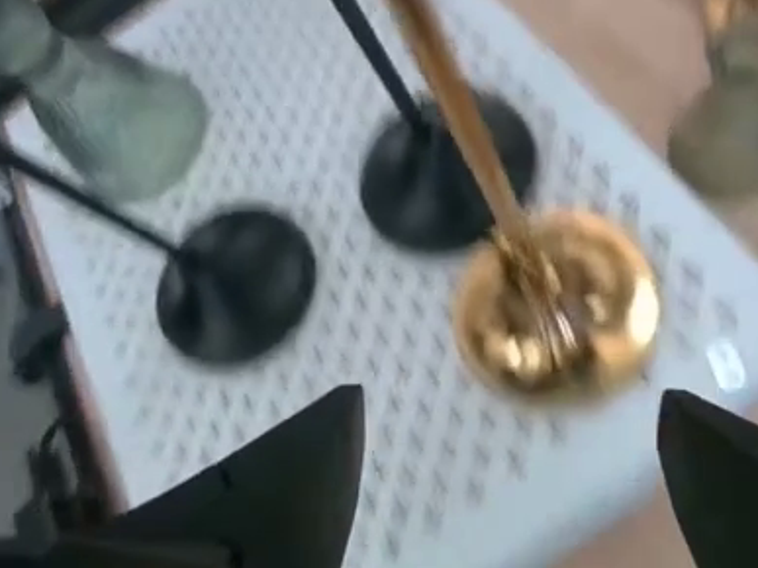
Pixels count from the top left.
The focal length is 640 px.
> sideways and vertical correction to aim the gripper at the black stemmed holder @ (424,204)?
21 mm to the left, 10 mm up
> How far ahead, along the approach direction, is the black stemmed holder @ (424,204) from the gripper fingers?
127 mm
